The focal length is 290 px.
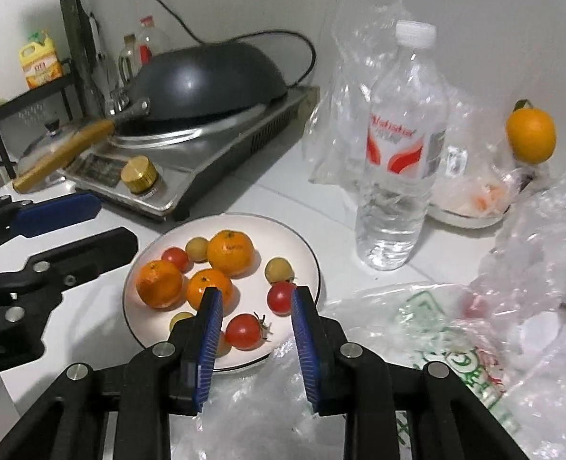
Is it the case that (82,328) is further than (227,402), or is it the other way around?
(82,328)

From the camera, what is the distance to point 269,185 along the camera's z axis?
1.368 ft

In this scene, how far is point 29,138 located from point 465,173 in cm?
133.8

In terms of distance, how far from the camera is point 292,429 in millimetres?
175

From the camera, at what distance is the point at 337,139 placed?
0.336 metres

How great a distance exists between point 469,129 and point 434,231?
0.131 metres

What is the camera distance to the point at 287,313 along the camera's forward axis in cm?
23.9

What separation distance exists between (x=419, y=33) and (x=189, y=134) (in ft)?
0.995

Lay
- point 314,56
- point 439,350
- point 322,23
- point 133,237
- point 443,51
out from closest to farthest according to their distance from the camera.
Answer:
1. point 133,237
2. point 439,350
3. point 443,51
4. point 322,23
5. point 314,56

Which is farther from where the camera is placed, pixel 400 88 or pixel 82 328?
pixel 82 328

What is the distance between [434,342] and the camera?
21.3 cm

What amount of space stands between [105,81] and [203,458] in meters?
1.104

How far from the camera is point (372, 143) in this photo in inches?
8.87

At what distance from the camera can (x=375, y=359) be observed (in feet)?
0.249

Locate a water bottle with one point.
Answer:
(400, 144)

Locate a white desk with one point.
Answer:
(260, 191)

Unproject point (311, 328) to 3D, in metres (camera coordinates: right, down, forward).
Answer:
(0.010, 0.032, 0.093)

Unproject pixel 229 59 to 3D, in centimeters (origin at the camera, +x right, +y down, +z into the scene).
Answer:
(-8.1, -27.0, 40.2)

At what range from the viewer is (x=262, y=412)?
0.184m
